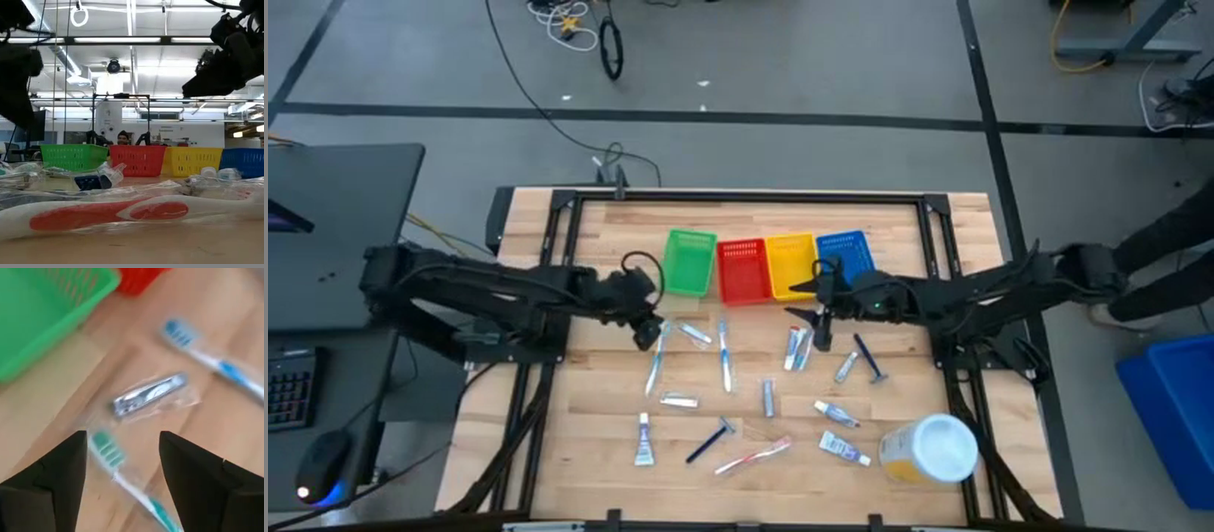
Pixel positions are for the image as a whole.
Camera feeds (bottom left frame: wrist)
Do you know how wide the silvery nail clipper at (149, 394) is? 17 millimeters.
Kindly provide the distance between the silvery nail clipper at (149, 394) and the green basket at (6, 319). 133 millimeters.
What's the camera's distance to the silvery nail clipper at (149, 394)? 206 millimeters.
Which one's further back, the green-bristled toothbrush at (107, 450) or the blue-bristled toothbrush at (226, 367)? The blue-bristled toothbrush.
